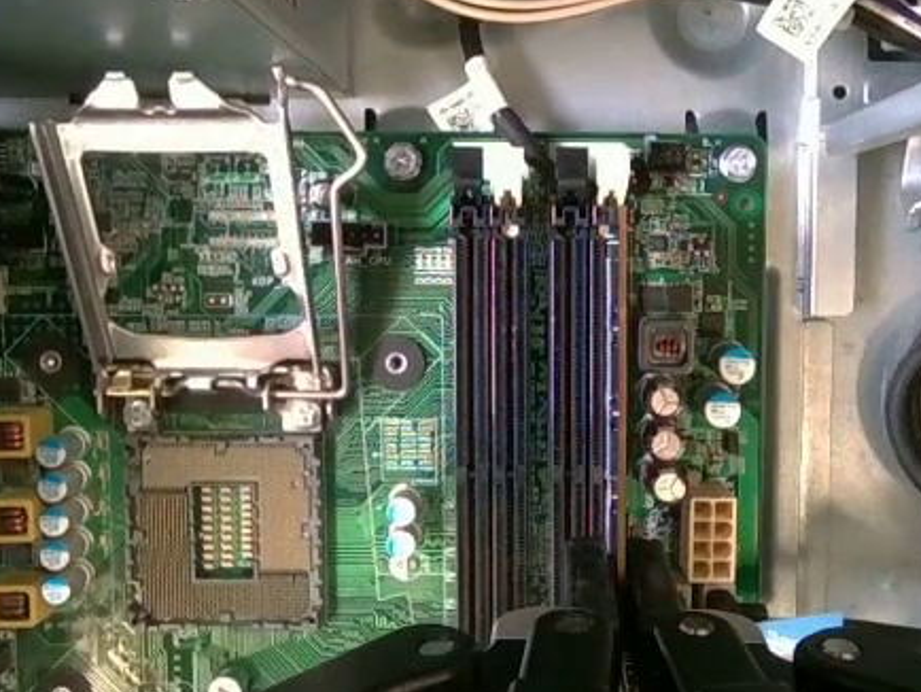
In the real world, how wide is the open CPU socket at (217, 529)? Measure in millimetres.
40 millimetres
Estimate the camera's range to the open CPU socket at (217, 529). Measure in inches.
7.2 inches
